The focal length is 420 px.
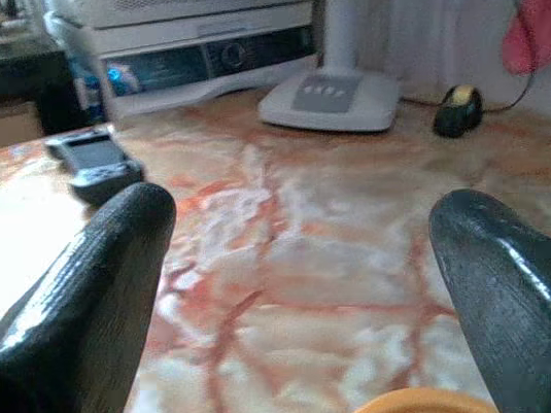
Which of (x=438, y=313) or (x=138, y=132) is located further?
(x=138, y=132)

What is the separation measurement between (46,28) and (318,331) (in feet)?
3.346

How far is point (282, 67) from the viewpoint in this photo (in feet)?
3.311

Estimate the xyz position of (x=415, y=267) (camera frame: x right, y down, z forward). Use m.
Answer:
(0.134, 0.058, 0.403)

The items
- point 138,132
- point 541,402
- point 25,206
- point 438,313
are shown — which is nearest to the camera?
point 541,402

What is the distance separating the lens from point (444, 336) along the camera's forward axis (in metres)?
0.334

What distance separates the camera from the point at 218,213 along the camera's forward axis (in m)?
0.493

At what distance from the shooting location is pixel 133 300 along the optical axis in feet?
0.250

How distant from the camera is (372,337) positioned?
0.336 metres

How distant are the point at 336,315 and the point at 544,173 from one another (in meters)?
0.373

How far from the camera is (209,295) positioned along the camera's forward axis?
1.262ft

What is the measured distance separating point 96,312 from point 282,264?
356 millimetres

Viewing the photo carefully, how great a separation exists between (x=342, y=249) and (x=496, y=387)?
13.87 inches

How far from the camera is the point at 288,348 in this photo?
13.06 inches

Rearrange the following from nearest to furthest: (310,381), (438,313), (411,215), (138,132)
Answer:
(310,381), (438,313), (411,215), (138,132)

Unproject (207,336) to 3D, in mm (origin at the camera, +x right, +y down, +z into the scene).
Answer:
(-55, 105, 345)

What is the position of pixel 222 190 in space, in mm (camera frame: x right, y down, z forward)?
(-67, -21, 539)

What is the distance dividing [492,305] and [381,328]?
0.282 meters

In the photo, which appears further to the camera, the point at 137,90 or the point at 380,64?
the point at 380,64

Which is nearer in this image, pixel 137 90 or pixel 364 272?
pixel 364 272

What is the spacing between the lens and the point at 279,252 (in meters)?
0.429

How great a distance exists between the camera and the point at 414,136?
0.658m

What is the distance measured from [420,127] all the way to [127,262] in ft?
2.235
